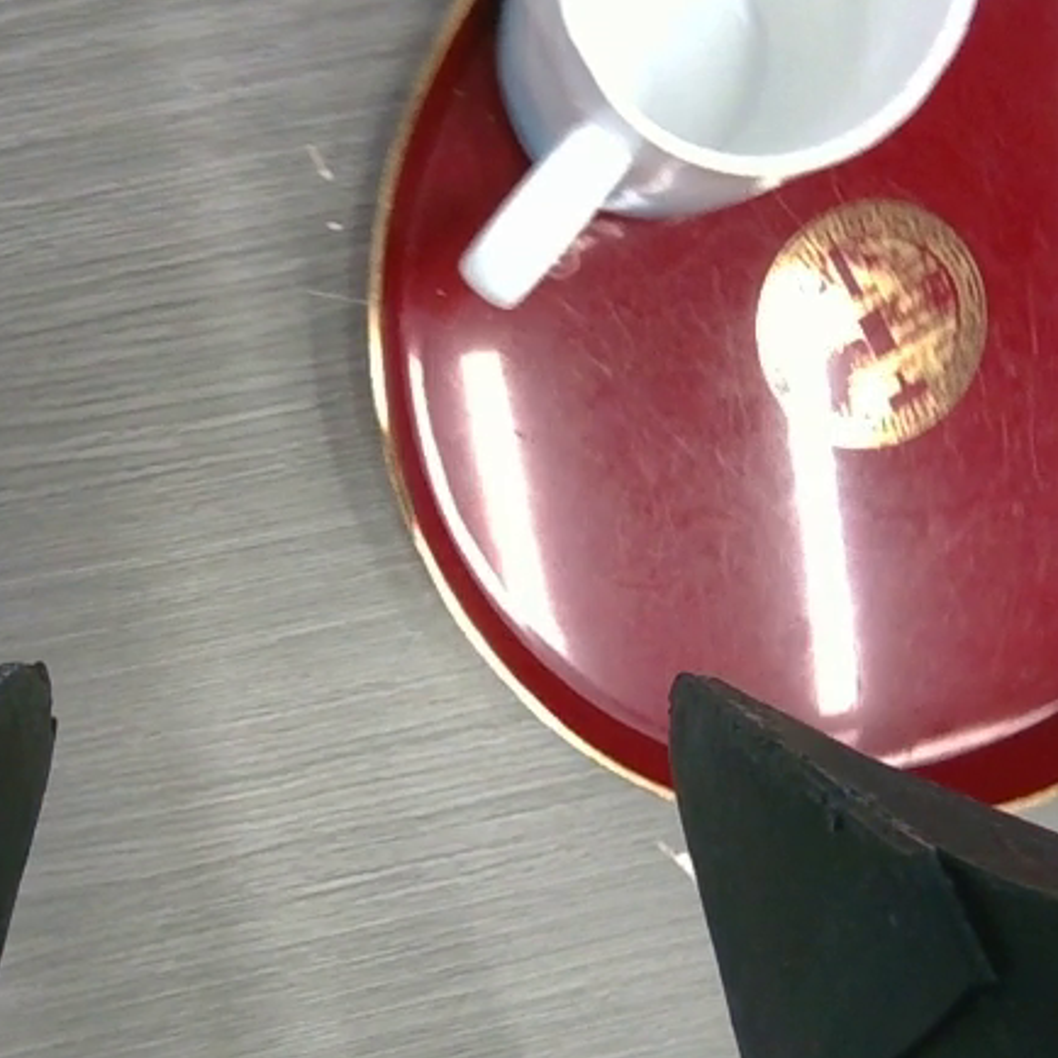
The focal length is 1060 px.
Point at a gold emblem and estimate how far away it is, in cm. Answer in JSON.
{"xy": [873, 291], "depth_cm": 31.0}
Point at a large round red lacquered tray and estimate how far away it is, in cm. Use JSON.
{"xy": [995, 583], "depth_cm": 32.9}
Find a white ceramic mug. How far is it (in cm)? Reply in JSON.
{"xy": [700, 84], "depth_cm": 29.2}
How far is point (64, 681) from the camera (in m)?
0.318
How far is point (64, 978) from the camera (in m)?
0.335
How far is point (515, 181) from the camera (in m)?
0.297
